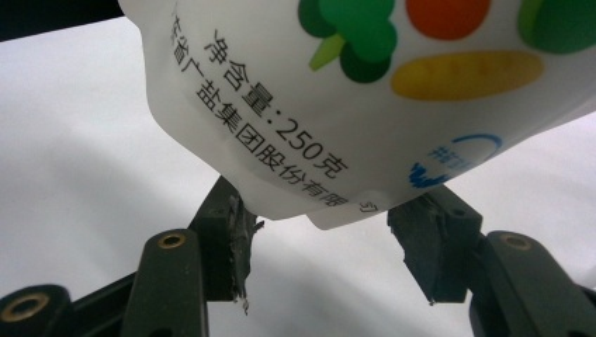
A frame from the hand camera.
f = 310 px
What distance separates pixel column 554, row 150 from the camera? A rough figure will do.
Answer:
about 209 millimeters
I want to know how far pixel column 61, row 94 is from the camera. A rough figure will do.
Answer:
about 236 millimeters
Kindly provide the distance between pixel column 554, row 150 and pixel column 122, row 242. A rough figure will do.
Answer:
about 272 millimeters
